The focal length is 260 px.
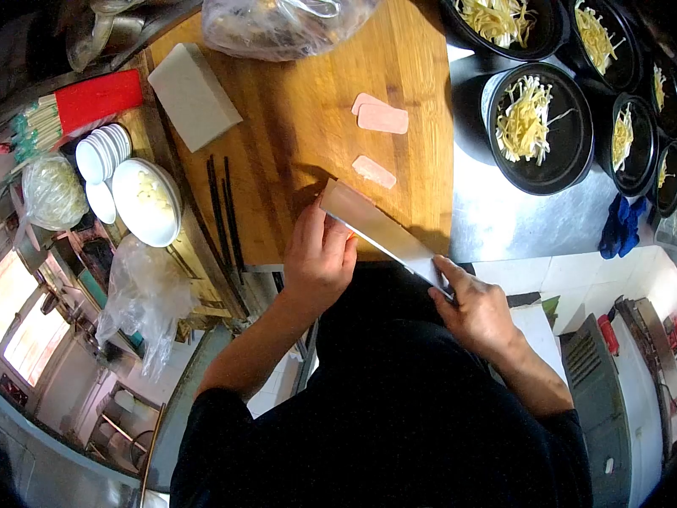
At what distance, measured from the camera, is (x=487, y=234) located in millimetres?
405

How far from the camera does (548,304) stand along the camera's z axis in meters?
1.374

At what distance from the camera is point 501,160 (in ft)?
0.822

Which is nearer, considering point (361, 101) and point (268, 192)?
point (361, 101)

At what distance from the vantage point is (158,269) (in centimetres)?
46.2

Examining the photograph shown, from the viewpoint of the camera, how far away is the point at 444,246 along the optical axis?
0.399m

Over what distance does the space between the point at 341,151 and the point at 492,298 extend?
0.273 m

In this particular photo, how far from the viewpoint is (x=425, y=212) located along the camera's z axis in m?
0.375

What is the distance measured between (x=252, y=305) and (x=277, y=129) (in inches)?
17.64

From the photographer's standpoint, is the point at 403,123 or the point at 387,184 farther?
the point at 387,184

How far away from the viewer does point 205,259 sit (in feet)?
1.615

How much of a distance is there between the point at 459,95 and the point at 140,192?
56.1 cm

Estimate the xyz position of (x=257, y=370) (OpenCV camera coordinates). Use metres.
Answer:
(-0.122, 0.176, 0.351)

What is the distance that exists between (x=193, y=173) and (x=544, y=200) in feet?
2.020

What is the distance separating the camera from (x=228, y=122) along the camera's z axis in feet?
0.990

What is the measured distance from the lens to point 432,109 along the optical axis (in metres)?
0.281

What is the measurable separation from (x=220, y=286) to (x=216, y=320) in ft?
0.572

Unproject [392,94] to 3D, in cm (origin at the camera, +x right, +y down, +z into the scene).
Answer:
(7.0, -20.1, 27.9)

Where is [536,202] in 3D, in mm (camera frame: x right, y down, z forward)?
(344, -86, 347)

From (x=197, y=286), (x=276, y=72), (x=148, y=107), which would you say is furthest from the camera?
(x=197, y=286)

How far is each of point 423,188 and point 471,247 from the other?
15.8 cm

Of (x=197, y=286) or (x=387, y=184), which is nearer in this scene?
(x=387, y=184)

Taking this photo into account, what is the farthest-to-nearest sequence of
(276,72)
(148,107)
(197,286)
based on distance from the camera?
(197,286)
(148,107)
(276,72)
